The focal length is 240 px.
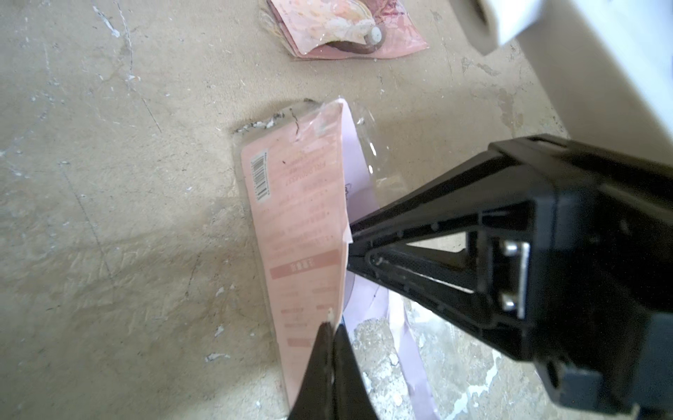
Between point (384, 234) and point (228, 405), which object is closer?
point (384, 234)

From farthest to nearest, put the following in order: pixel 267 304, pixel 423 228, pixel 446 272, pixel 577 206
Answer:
1. pixel 267 304
2. pixel 446 272
3. pixel 423 228
4. pixel 577 206

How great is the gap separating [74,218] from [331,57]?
21.5 cm

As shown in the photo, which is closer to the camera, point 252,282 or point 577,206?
point 577,206

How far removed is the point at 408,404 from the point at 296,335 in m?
0.10

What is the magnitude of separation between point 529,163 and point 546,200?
0.02 m

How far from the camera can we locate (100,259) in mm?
126

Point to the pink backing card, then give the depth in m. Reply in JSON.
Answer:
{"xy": [298, 225], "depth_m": 0.116}

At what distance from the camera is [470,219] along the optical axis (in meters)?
0.08

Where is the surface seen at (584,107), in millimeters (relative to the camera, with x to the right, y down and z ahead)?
(82, -30, 77)

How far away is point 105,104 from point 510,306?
0.23m

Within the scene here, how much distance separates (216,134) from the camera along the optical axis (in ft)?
0.54

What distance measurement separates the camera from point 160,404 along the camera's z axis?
11.9 cm

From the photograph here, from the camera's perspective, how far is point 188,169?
15.3 cm

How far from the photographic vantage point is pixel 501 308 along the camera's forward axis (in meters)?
0.09

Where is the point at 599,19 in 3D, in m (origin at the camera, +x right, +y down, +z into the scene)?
(0.065, -0.043, 0.057)

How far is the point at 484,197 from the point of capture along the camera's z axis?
0.08 metres

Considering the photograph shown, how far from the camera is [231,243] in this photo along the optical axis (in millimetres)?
150
